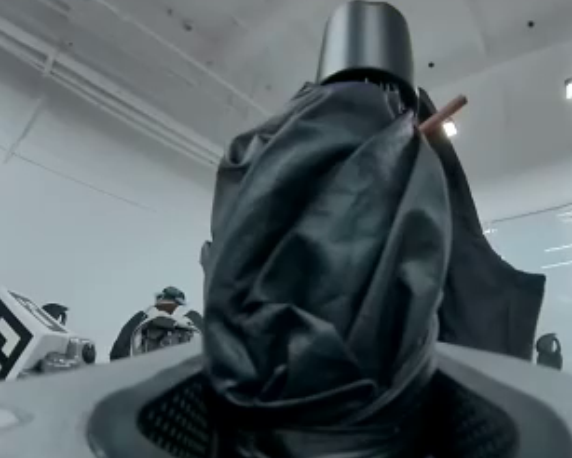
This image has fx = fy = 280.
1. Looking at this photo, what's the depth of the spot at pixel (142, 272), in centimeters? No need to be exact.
~267 cm
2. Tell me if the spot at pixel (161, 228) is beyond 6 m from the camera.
no
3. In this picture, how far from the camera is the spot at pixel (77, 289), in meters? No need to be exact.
~2.21 m
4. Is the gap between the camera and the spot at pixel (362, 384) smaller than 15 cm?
yes
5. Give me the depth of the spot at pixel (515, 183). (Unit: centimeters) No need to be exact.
~279 cm
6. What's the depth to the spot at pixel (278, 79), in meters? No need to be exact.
~3.10 m
